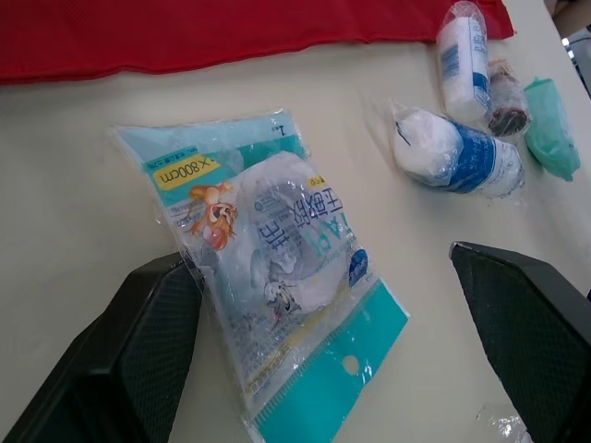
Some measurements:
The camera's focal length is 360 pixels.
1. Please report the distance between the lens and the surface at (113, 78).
about 10.4 centimeters
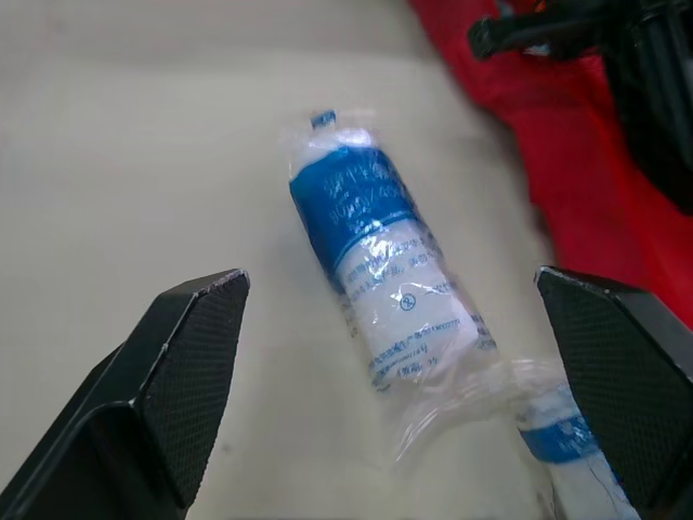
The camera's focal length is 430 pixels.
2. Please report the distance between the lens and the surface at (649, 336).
about 6.5 centimeters
